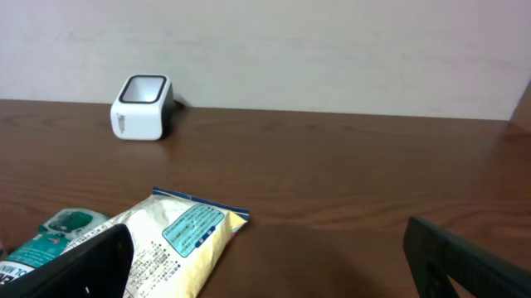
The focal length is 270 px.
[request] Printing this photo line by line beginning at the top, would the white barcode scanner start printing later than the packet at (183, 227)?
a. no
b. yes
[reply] a
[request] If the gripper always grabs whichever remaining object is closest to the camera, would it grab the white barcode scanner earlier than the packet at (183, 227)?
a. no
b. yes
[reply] a
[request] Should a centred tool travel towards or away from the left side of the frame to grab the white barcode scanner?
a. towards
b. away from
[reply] a
